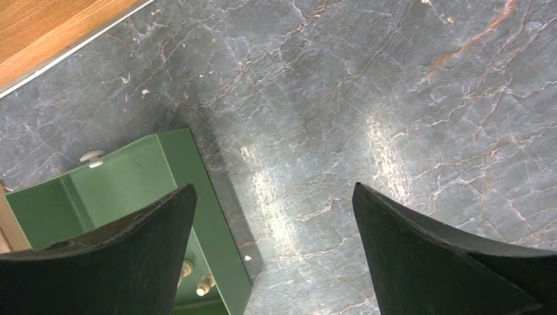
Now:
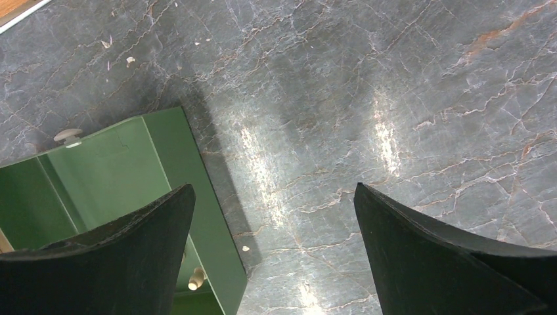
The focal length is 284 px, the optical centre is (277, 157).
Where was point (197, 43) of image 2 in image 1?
[201, 75]
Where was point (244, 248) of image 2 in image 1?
[246, 257]
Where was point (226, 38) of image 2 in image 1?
[226, 70]
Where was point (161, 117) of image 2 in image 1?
[171, 137]
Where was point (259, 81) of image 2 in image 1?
[254, 105]
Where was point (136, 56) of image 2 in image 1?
[150, 89]
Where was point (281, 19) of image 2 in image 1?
[271, 53]
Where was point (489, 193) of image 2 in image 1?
[463, 194]
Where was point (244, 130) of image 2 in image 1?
[242, 148]
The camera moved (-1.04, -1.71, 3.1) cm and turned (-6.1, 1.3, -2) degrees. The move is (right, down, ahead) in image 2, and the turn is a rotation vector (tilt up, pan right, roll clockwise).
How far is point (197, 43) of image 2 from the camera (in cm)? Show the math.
In image 1: (201, 75)
Lens distortion: small
Corrected for the turn = (201, 75) rotated by (6.1, -1.3, 2) degrees = (195, 38)
Shift in y = 38 - 43 = -5 px, too small to triangulate
Depth ≈ 23.0 cm
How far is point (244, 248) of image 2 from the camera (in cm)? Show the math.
In image 1: (246, 257)
Lens distortion: small
Corrected for the turn = (246, 257) rotated by (6.1, -1.3, 2) degrees = (238, 223)
Shift in y = 223 - 248 = -25 px
Pixels from centre = 223 - 157 = 66 px
Depth = (focal length · move down - pixels from centre · move ahead) / shift = (284 · (-1.71) - 66 · 3.1) / (-25) = (-485.64 - 204.6) / (-25) = -690.24 / (-25) = 27.6 cm
